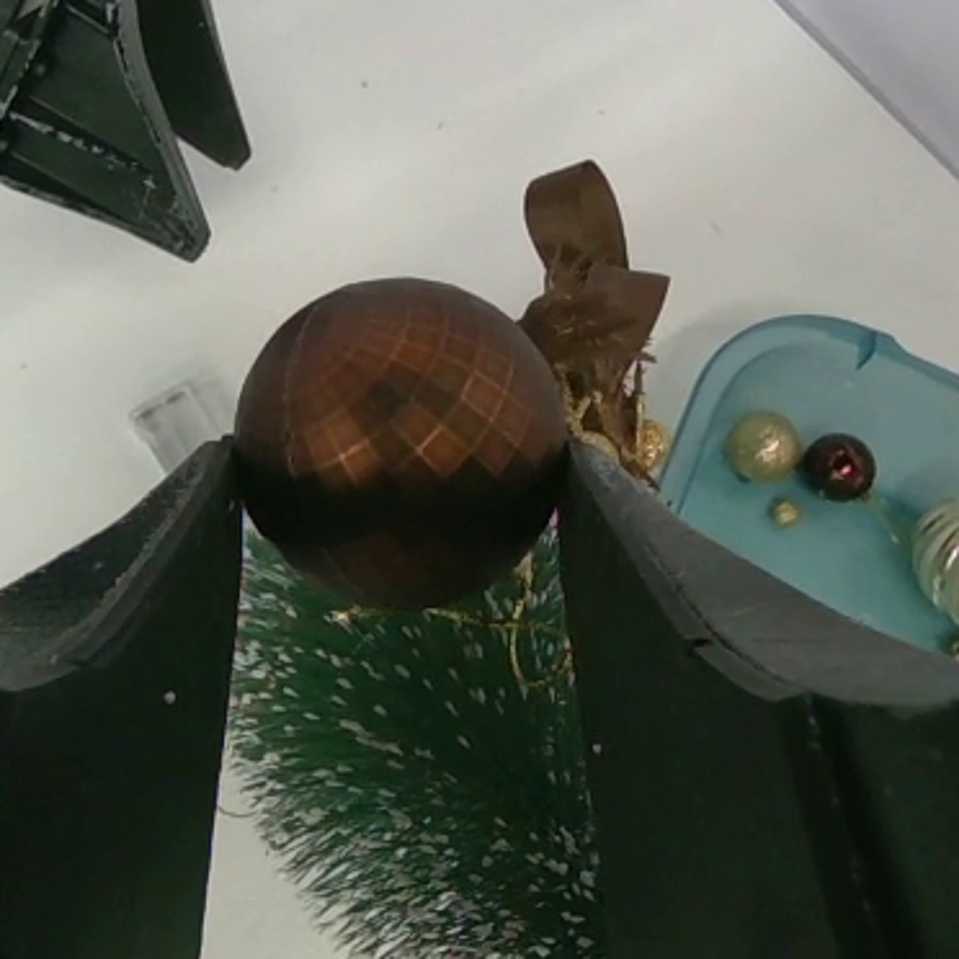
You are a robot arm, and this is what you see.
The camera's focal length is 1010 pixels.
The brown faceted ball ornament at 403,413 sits 2.0 centimetres from the gripper's fingertips.
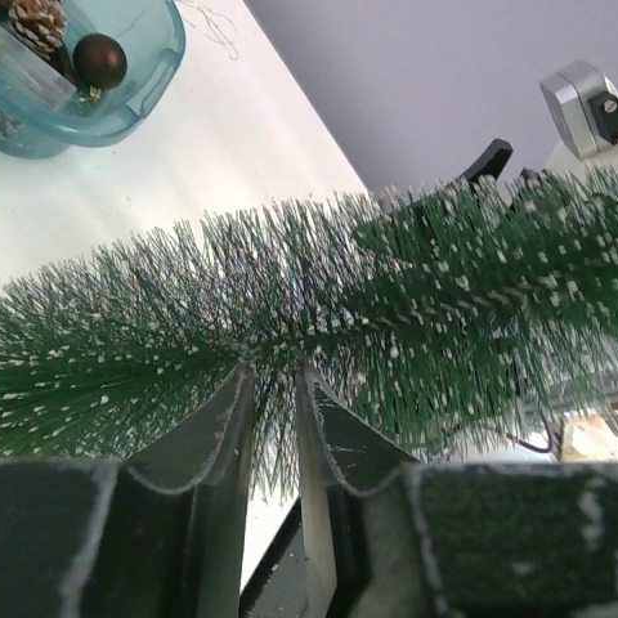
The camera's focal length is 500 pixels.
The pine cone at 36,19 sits 42.7 centimetres from the gripper's fingertips.
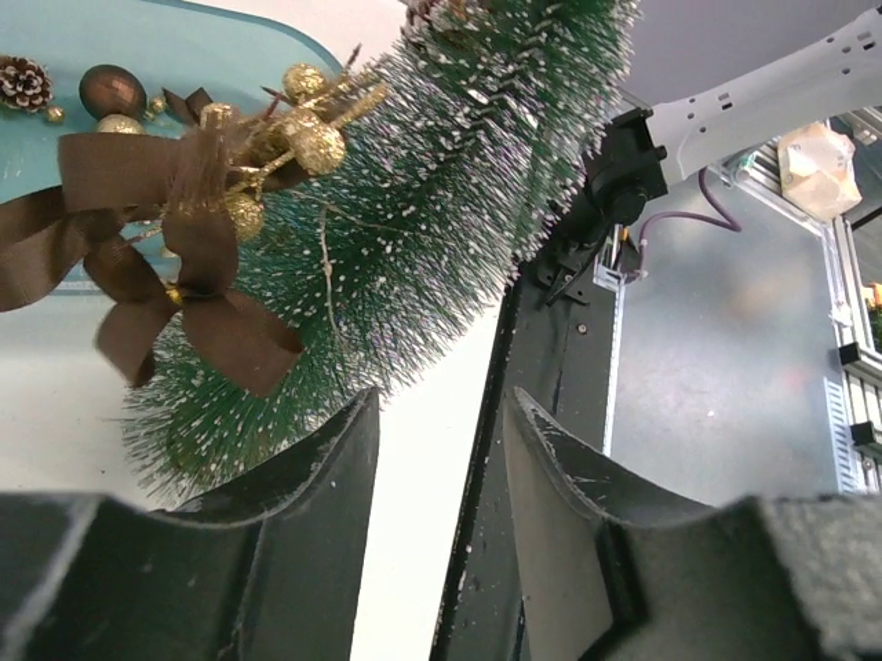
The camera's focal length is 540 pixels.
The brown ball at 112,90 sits 44.0 centimetres from the gripper's fingertips.
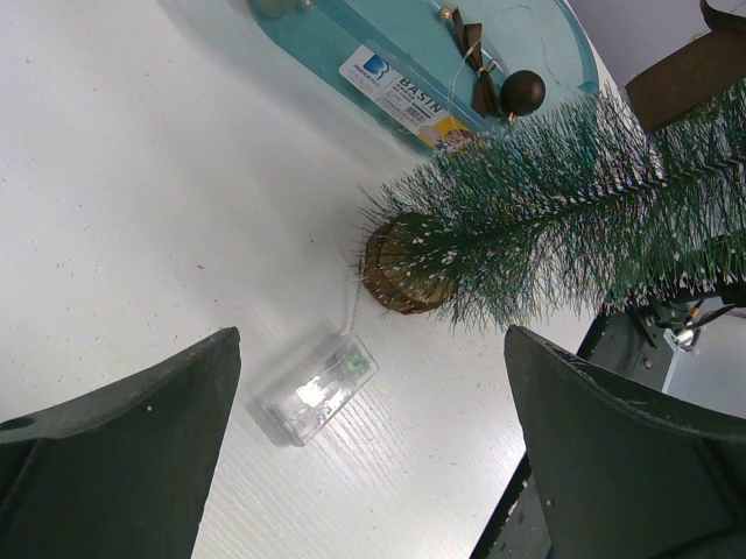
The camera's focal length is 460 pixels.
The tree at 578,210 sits 15.8 centimetres from the gripper's fingertips.
